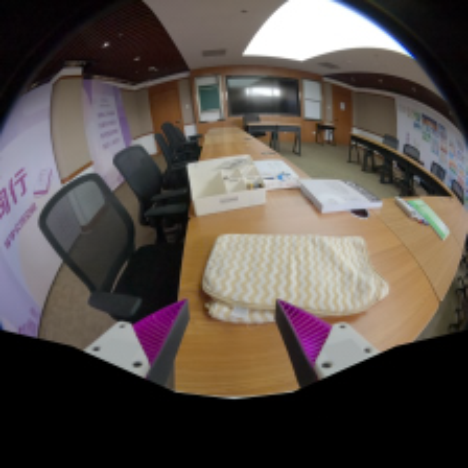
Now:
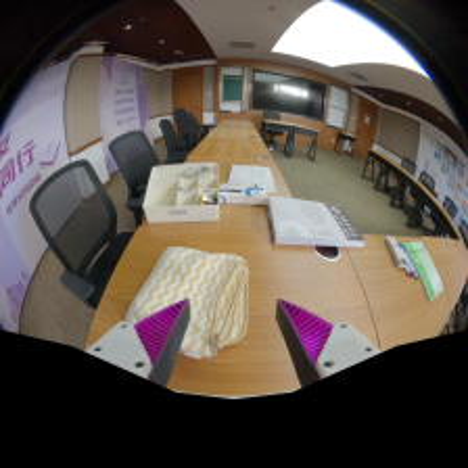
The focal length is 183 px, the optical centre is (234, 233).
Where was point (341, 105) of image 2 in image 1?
[316, 97]
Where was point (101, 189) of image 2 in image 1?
[114, 200]
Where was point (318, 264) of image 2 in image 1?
[358, 222]
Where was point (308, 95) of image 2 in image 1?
[280, 93]
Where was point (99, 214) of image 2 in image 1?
[117, 228]
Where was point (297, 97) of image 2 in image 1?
[270, 96]
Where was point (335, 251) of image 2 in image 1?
[364, 212]
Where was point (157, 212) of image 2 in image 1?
[208, 202]
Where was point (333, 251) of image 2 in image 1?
[363, 213]
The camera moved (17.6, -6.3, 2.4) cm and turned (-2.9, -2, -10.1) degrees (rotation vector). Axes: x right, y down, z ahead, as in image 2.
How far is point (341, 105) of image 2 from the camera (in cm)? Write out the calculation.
Same point in image 1: (316, 97)
Lens distortion: too large to triangulate
Depth by eye: about 392.8 cm
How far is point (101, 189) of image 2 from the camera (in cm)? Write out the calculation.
Same point in image 1: (114, 200)
Lens distortion: too large to triangulate
Depth by eye: about 75.9 cm
